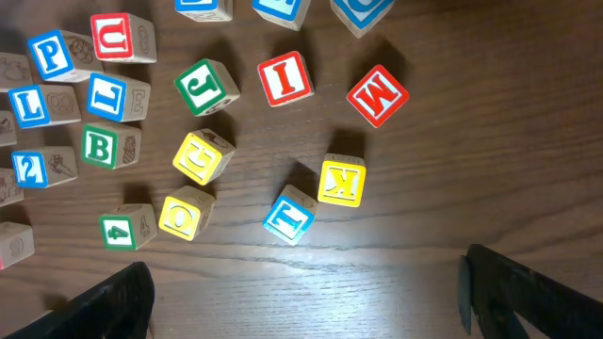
In this image, the depth of the yellow cube located at <344, 169> is roughly 8.3 inches.
In this image, the yellow cube located at <344, 169> sits on the gripper's right.
